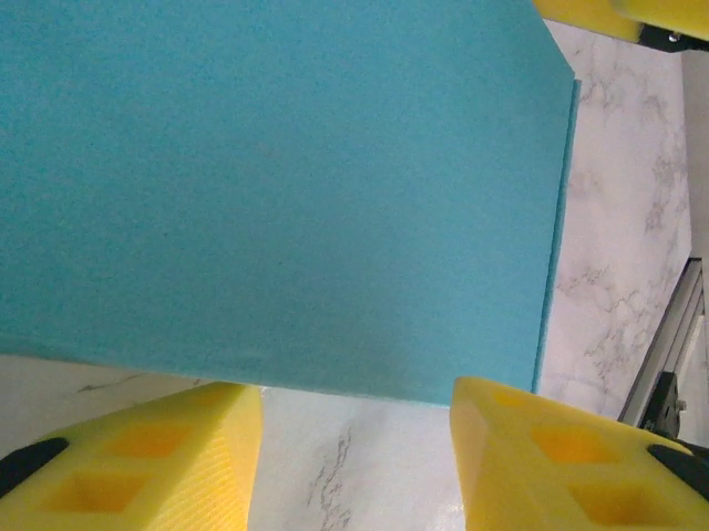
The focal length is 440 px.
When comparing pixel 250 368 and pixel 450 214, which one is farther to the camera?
pixel 450 214

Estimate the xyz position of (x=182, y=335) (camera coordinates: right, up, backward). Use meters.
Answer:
(-0.032, -0.013, -0.080)

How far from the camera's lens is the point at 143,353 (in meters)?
0.076

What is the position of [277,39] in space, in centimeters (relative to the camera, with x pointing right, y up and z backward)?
(-1.5, 4.5, -8.7)

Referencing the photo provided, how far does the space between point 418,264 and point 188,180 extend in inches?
2.55

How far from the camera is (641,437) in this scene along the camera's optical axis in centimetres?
6.6

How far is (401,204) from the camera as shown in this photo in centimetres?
11.4

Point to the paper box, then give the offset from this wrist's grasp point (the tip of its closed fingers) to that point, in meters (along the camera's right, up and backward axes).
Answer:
[277,188], offset (-0.017, 0.045, 0.005)

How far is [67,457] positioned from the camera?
0.199 feet

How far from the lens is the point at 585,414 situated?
0.073 meters

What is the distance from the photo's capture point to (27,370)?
0.073 m

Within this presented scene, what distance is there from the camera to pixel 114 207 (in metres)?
0.071

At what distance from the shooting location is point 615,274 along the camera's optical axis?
0.970 ft

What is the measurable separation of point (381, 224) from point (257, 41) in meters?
0.049

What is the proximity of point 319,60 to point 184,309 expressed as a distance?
60 mm

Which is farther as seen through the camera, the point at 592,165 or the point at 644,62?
the point at 644,62

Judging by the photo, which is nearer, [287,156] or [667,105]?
[287,156]

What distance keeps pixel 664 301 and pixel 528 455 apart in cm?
43.2
